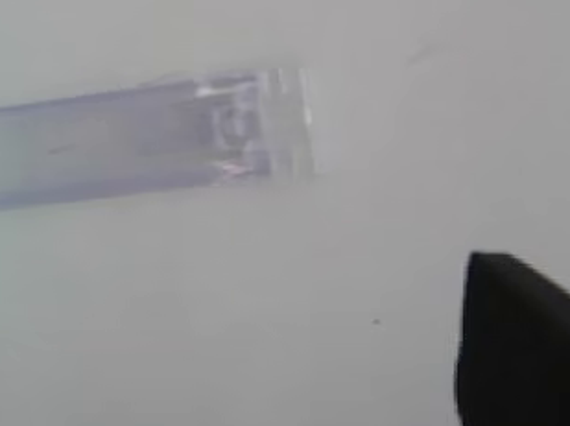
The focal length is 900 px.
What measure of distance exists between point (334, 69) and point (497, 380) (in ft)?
0.595

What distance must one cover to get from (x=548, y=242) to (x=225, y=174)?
0.102 m

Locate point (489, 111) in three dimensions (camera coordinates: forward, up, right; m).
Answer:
(0.285, 0.032, 0.063)

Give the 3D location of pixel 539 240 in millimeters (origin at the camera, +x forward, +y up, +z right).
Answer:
(292, -8, 78)

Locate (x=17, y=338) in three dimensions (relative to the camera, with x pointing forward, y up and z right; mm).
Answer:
(299, -42, -89)

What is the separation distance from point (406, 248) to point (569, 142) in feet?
0.193

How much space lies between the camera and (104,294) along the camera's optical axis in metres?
0.296

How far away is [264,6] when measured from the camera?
0.916 ft

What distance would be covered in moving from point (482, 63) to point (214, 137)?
0.282 feet

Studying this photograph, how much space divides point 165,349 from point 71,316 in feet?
0.108

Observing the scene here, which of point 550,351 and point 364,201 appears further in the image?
point 364,201

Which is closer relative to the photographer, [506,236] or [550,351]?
[550,351]

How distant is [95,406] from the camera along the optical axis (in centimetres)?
30.3

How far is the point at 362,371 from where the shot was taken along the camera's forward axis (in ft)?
0.983

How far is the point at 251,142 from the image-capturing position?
11.29 inches

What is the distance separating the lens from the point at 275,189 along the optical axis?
0.949 ft

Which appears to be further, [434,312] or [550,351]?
[434,312]

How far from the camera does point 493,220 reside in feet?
0.954

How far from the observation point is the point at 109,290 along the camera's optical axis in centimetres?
29.6

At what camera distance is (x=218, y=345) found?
29.9 centimetres

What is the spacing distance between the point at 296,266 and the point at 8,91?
109mm
